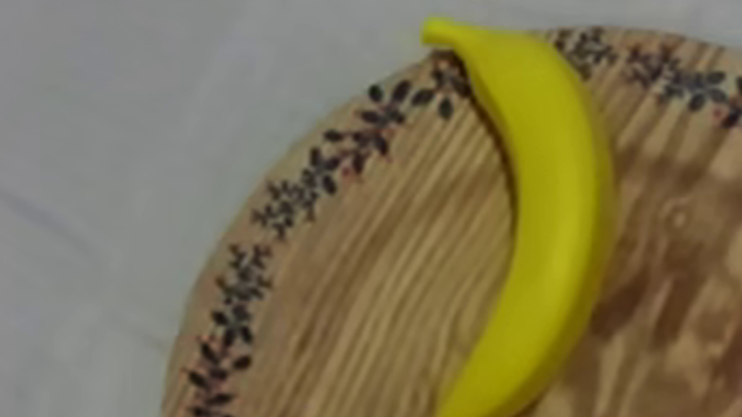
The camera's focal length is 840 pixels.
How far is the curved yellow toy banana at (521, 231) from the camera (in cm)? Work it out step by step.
Real span ≈ 13.7 cm
Opposite edges: (515, 32), (528, 404)
Span in pixels = √((528 − 515)² + (404 − 32)²) = 372 px
Depth = focal length × real span ÷ span in pixels = 840 × 13.7 ÷ 372 = 30.9 cm
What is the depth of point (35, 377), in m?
0.343
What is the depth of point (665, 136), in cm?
31.0
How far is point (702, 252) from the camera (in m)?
0.305
